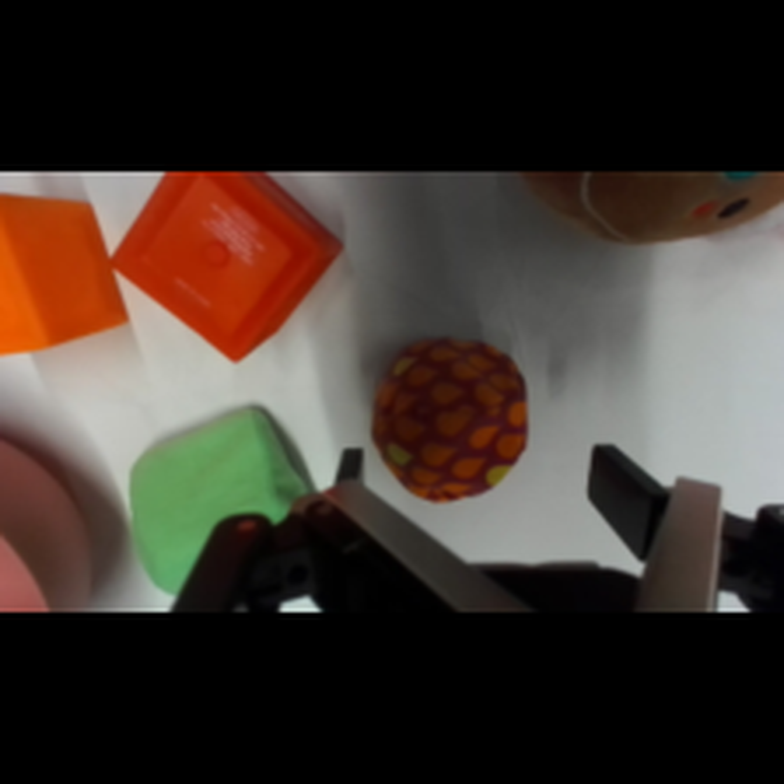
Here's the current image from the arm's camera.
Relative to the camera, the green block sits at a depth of 196 mm.
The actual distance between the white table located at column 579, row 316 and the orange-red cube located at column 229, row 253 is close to 152 mm.
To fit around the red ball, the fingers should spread 61 mm.
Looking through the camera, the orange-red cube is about 144 mm away.
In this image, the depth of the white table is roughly 197 mm.
